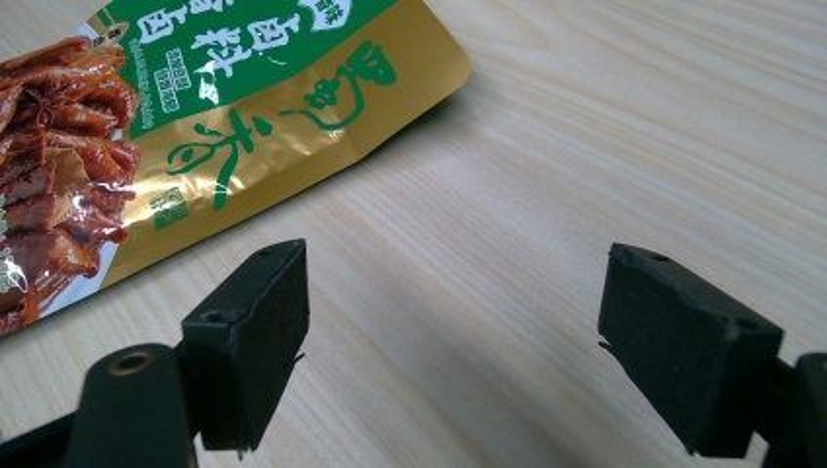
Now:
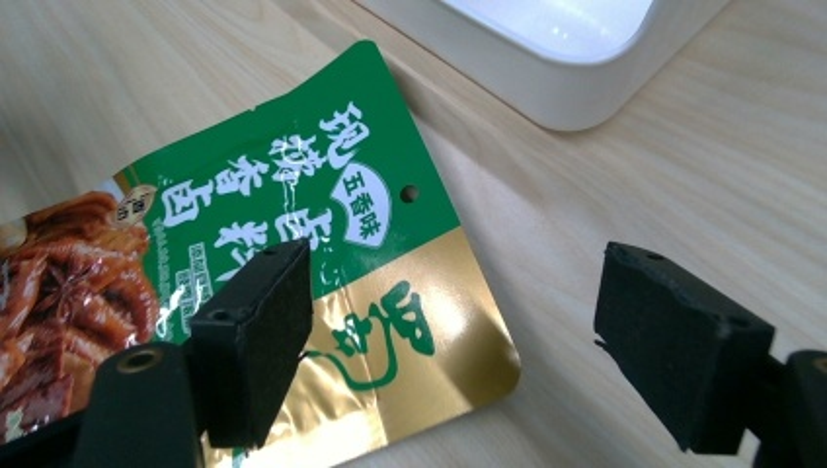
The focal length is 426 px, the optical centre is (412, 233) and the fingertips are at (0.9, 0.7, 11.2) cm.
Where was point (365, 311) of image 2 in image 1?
[332, 74]
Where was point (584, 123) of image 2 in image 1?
out of view
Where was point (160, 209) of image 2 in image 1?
[136, 32]
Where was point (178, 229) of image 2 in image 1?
[154, 43]
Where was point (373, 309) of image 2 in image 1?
[340, 69]
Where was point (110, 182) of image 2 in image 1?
[84, 26]
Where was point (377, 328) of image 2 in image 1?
[344, 82]
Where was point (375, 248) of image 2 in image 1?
[339, 28]
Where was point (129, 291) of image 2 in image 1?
[108, 94]
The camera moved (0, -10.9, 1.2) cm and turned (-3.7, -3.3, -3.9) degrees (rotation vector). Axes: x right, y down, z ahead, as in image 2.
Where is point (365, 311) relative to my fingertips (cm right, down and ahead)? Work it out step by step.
In image 1: (332, 74)
Lens distortion: small
Without the rotation = (332, 74) rotated by (3.7, 3.3, 3.9) degrees = (367, 39)
Parallax in y = 39 - 311 = -272 px
Pixels from centre = 39 - 233 = -194 px
Depth = (focal length * move down - pixels from centre * move ahead) / parallax = (426 * (-10.9) - (-194) * 1.2) / (-272) = (-4643.4 - (-232.8)) / (-272) = -4410.6 / (-272) = 16.2 cm
Right of the camera = (x - centre x) * depth / focal length = (365 - 412) * 16.2 / 426 = -1.8 cm
Down from the camera = (y - centre y) * depth / focal length = (311 - 233) * 16.2 / 426 = 3.0 cm
From the fingertips = (right, down, depth) - fingertips = (-1.8, 3.0, 16.2) - (0.9, 0.7, 11.2) = (-2.7, 2.3, 5.0) cm
If I closed now, would that point be between the fingertips? no
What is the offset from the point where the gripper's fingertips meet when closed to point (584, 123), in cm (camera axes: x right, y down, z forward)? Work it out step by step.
In image 1: out of view, so can't triangulate
Depth by eye ~ 16.1 cm
Right of the camera = (x - centre x) * depth / focal length = (584 - 412) * 16.1 / 426 = 6.5 cm
Down from the camera = (y - centre y) * depth / focal length = (123 - 233) * 16.1 / 426 = -4.2 cm
From the fingertips = (right, down, depth) - fingertips = (6.5, -4.2, 16.1) - (0.9, 0.7, 11.2) = (5.6, -4.9, 4.9) cm
If I closed now, would that point be between the fingertips? no
